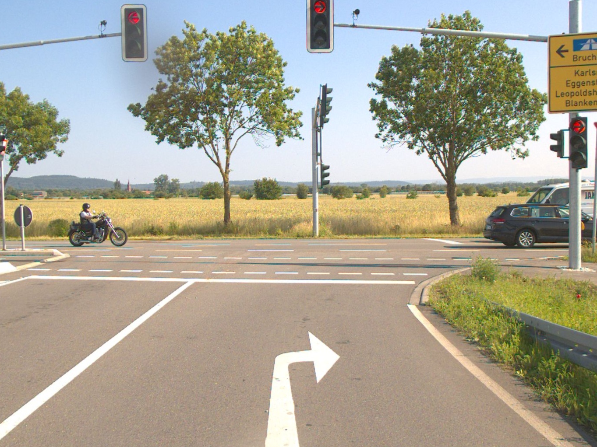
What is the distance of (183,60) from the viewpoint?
40.0 meters

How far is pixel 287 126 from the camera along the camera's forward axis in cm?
4419

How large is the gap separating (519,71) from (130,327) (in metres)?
38.0

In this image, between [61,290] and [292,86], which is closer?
[61,290]

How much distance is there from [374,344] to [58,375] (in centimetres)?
335

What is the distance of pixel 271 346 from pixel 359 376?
1490mm

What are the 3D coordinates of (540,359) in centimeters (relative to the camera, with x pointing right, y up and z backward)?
(228, -122, -671)

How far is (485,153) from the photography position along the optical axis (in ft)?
157

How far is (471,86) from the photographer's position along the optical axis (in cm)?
4426

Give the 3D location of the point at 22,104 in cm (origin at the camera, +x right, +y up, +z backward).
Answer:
(-1683, 695, -4279)

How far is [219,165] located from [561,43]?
94.5 feet

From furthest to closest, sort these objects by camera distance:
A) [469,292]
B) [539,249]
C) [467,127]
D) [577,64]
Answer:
1. [467,127]
2. [539,249]
3. [577,64]
4. [469,292]

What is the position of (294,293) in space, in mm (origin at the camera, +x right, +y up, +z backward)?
(-71, -1132, -11996)

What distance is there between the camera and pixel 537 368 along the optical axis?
6661 millimetres

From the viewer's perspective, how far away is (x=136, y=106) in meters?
41.1

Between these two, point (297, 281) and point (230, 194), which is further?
point (230, 194)

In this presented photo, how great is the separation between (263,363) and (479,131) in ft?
125

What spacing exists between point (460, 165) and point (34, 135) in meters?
26.0

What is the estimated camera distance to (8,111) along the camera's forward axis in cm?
4221

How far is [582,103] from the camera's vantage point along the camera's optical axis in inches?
654

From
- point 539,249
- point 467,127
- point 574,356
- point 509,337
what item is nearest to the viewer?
point 574,356

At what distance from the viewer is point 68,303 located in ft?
34.8

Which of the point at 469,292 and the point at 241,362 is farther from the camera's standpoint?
the point at 469,292
